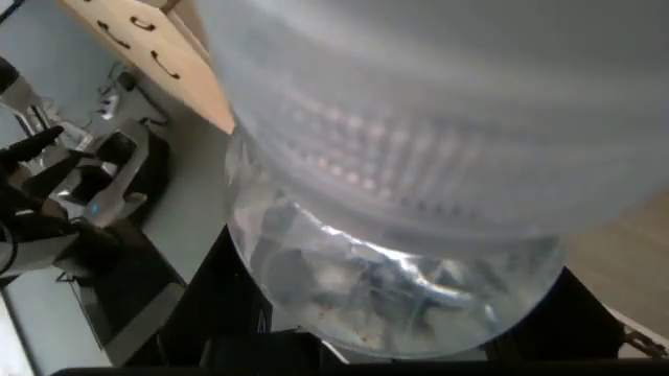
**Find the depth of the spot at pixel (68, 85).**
2.41 m or so.

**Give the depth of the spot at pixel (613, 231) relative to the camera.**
It's roughly 0.49 m from the lens.

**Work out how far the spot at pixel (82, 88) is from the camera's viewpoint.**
About 2.34 m.

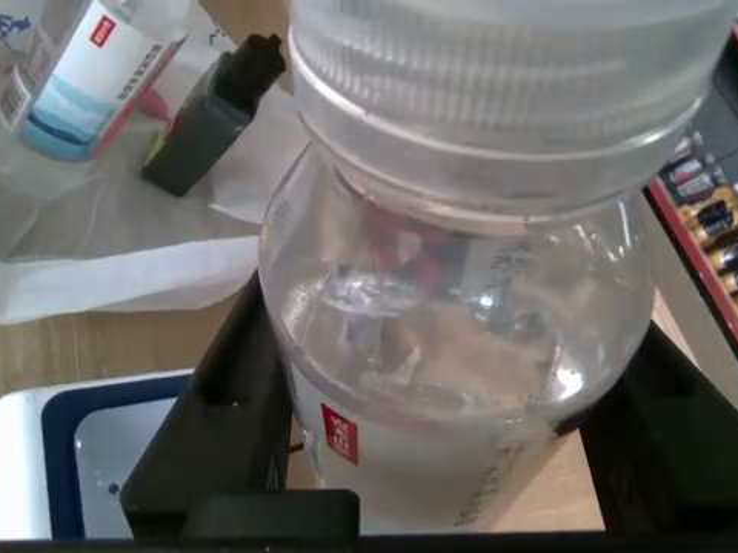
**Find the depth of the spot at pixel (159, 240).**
0.36 m or so.

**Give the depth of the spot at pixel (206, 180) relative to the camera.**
It's roughly 0.40 m from the lens.

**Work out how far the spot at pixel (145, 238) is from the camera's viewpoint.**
About 0.35 m.

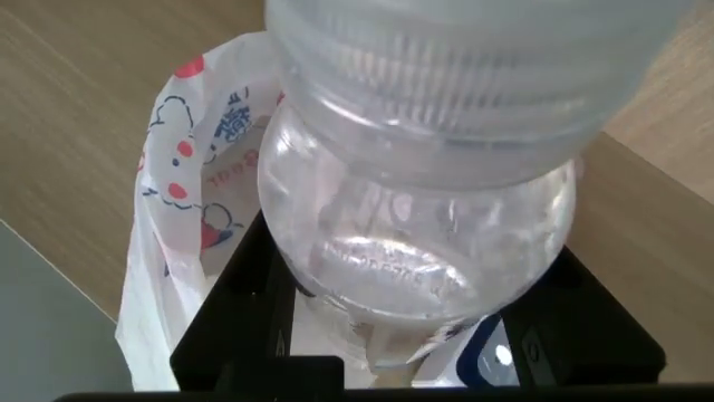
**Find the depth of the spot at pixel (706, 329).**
0.33 m or so.

